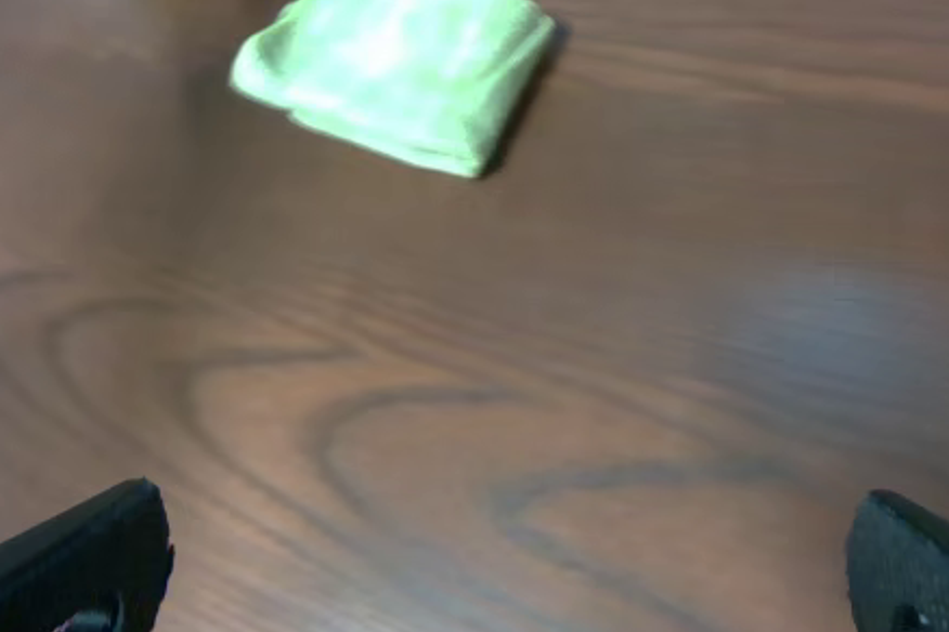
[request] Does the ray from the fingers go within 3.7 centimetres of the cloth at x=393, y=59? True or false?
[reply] false
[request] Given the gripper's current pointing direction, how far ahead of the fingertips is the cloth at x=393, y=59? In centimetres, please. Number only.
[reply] 33.1
